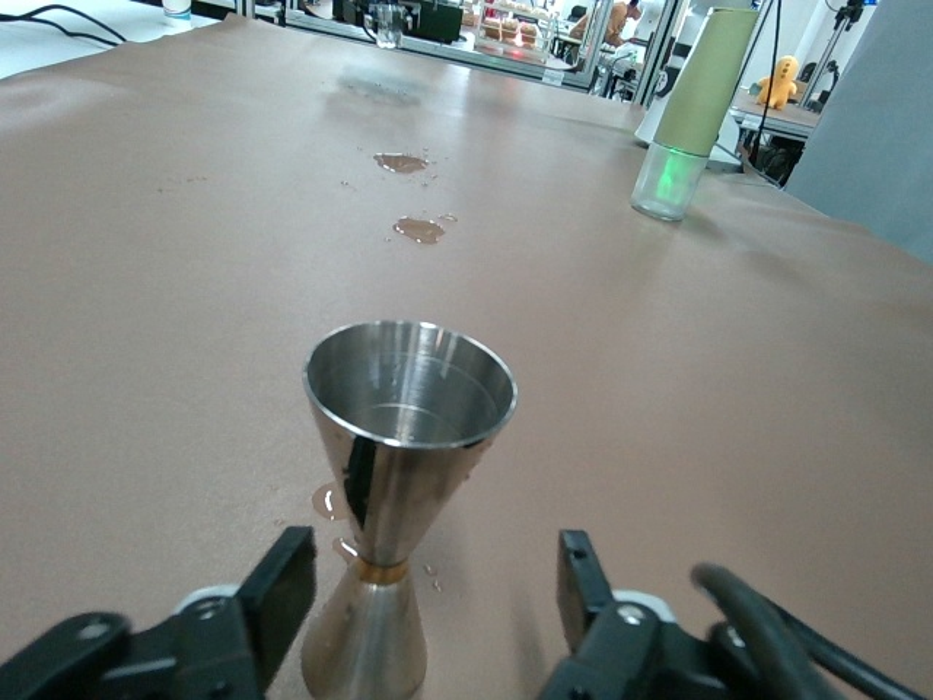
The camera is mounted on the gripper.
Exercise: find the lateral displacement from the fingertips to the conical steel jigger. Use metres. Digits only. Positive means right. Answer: -0.005
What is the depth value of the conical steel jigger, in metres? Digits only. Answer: 0.149
